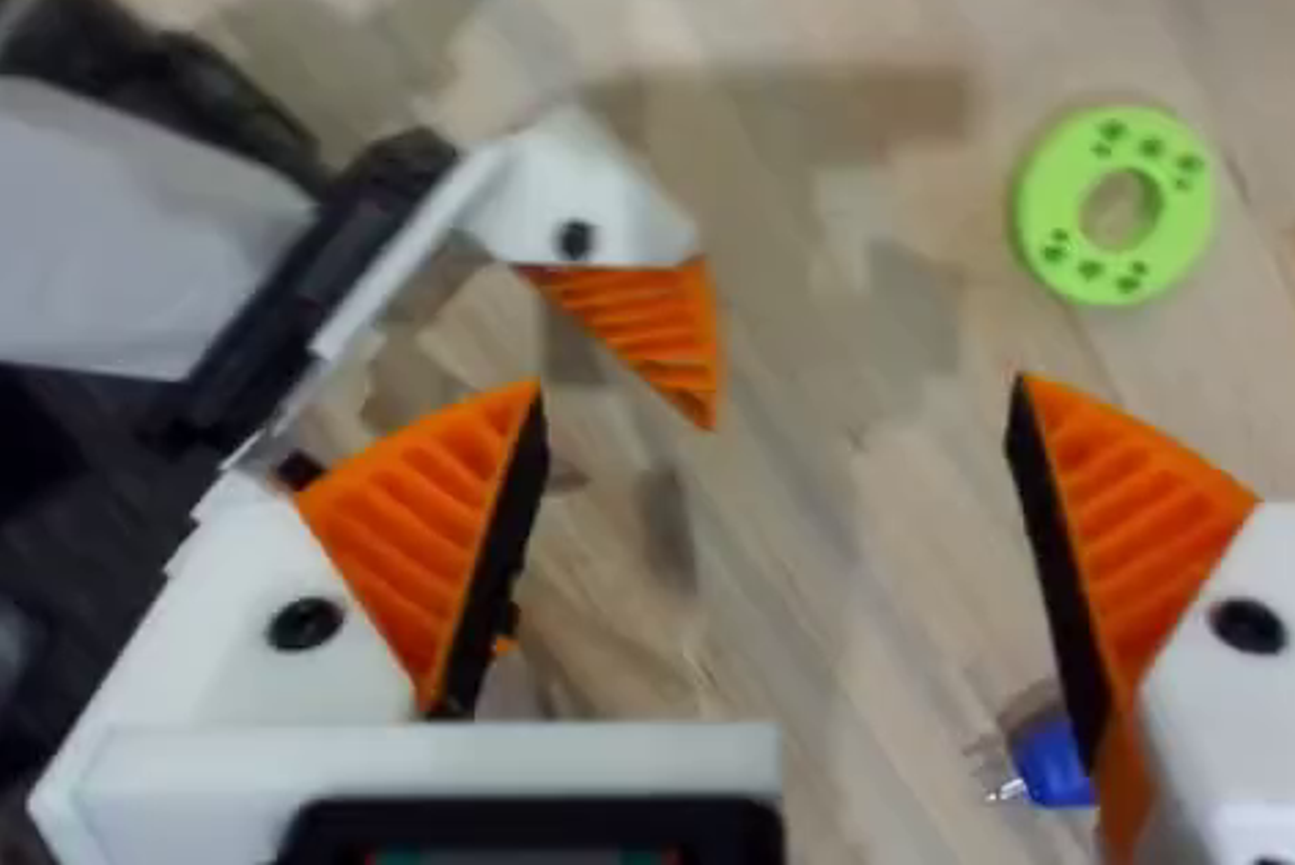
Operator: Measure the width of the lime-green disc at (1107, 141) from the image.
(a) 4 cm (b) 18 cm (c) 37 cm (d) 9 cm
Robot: d
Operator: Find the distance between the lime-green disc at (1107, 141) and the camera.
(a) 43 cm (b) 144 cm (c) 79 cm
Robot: a
